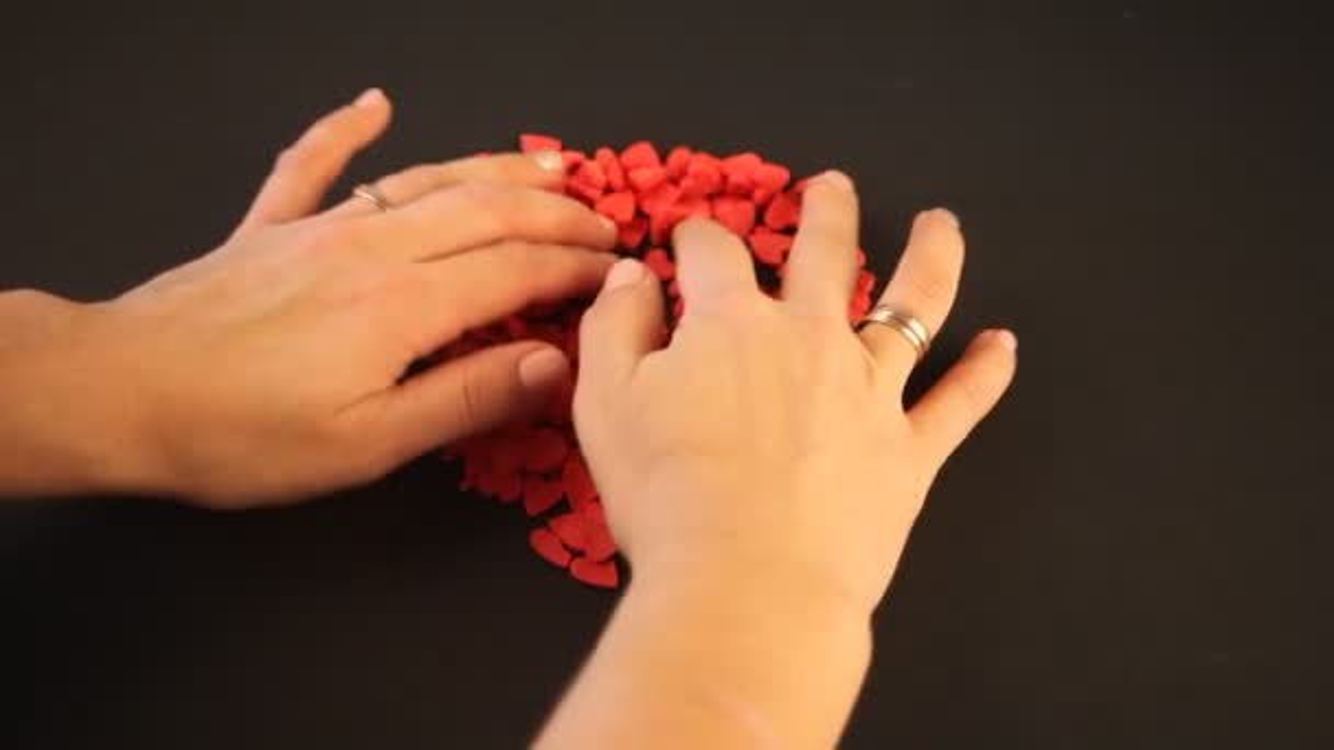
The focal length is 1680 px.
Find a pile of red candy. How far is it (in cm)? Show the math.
Location: (646, 235)
Edge pixels: (532, 542), (716, 156)
Apparent size = √((716 − 532)² + (542 − 156)²) = 428 px
True size ≈ 14.0 cm
Depth = focal length × true size / apparent size = 1680 × 14.0 / 428 = 55.0 cm
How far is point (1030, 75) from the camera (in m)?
0.599
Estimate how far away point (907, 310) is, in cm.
48.8
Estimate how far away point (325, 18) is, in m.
0.622
